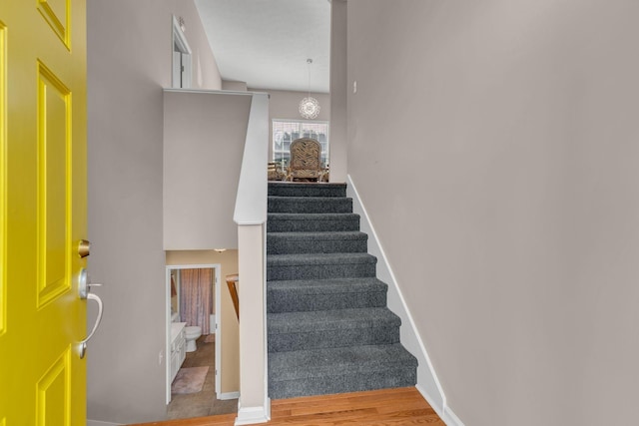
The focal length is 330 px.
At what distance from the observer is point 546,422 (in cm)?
111

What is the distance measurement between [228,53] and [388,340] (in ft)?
19.5

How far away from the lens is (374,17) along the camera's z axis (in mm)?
2680

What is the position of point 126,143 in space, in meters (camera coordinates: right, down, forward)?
(-1.45, -0.52, 2.45)

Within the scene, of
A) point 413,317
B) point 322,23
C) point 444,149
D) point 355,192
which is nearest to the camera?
point 444,149

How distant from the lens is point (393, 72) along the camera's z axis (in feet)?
7.71

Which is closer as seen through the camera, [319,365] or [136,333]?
[319,365]

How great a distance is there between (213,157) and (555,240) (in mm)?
2983

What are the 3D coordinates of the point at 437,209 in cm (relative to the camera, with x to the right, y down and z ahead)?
(64, -2, 177)

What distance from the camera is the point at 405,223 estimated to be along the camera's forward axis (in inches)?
85.0

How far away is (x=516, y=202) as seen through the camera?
122 cm

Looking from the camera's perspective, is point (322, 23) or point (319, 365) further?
point (322, 23)

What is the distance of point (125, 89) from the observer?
2420 millimetres

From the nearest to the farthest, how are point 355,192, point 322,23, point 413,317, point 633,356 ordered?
point 633,356, point 413,317, point 355,192, point 322,23

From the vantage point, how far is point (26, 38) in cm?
65

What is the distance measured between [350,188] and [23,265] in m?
2.91

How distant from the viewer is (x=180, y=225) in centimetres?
326

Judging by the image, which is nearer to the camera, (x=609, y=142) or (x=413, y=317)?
(x=609, y=142)

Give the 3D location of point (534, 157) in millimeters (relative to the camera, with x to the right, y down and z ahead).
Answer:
(747, -194, 1138)

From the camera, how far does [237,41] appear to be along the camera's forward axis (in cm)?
570

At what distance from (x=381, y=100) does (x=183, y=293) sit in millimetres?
6128

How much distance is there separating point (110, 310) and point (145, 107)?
5.52 ft

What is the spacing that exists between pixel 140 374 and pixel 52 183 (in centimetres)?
253
